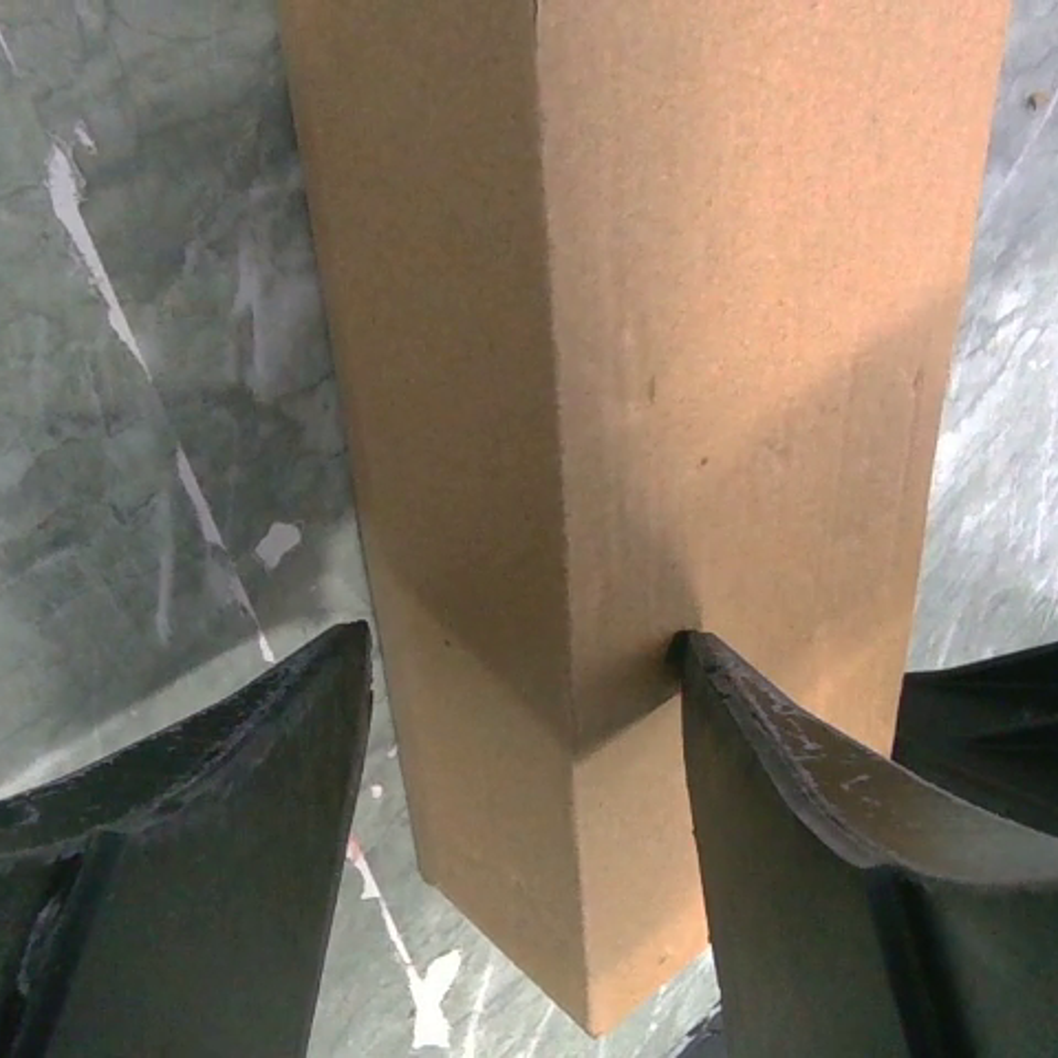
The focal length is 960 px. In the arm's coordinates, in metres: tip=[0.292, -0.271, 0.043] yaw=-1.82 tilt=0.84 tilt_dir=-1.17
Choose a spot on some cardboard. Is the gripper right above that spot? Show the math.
Cardboard: at (644, 188)
Where the gripper would land: (522, 646)
Offset right in the picture ≈ -0.001 m
Offset up in the picture ≈ 0.069 m
Picture right, in the arm's axes = (cos(yaw), sin(yaw)) = (cos(-1.82), sin(-1.82)) = (-0.247, -0.969)
Picture up, in the arm's axes = (-sin(yaw), cos(yaw)) = (0.969, -0.247)
Move = offset right × picture right + offset up × picture up = -0.001 × (-0.247, -0.969) + 0.069 × (0.969, -0.247) = (0.067, -0.016) m
New position = tip + move = (0.292, -0.271) + (0.067, -0.016) = (0.359, -0.287) m
Length of the move = √(0.067² + (-0.016)²) = 0.069 m
Lined up (within 0.02 m)? 0.069 ≥ 0.02, so no
